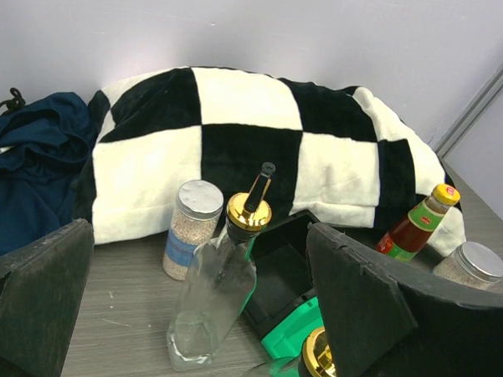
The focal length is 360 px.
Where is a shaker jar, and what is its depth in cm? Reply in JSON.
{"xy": [198, 197], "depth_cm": 44.1}
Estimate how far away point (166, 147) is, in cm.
49.0
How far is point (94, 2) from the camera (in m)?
0.593
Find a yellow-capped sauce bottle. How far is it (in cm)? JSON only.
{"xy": [403, 241], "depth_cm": 54.7}
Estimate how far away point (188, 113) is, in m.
0.503
